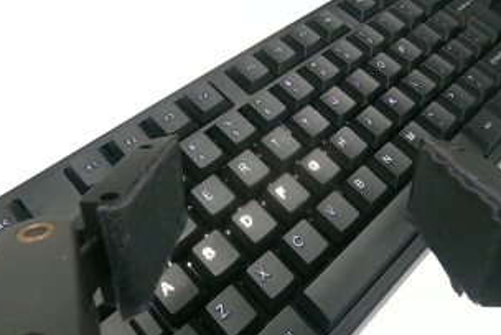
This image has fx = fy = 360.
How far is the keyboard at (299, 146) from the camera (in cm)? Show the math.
Real size ≈ 12.9 cm
Edge pixels: (244, 54), (386, 291)
Size in the image = √((386 − 244)² + (291 − 54)²) = 276 px
Distance = focal length × real size ÷ size in the image = 360 × 12.9 ÷ 276 = 16.8 cm
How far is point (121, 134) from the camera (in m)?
0.15
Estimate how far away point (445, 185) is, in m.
0.09
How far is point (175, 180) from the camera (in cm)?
10.4
